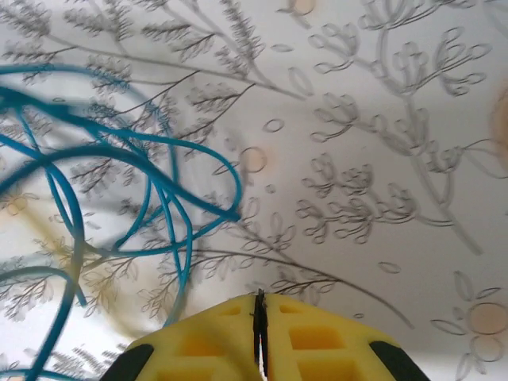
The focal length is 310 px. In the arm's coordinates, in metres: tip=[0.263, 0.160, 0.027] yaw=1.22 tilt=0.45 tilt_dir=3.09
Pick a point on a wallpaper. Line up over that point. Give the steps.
Wallpaper: pixel (352, 110)
Spot straight below the gripper: (265, 291)
Error right in the picture ≈ 0.030 m
Error up in the picture ≈ 0.062 m
Picture right, in the arm's axes = (cos(yaw), sin(yaw)) = (cos(1.22), sin(1.22)) = (0.344, 0.939)
Picture up, in the arm's axes = (-sin(yaw), cos(yaw)) = (-0.939, 0.344)
Move = error right * picture right + error up * picture up = 0.030 * (0.344, 0.939) + 0.062 * (-0.939, 0.344) = (-0.048, 0.049) m
New position = tip + move = (0.263, 0.160) + (-0.048, 0.049) = (0.215, 0.209) m
Distance to move = sqrt((-0.048)^2 + 0.049^2) = 0.069 m
Lined up to begin with (within 0.02 m)? 0.069 >= 0.02, so no
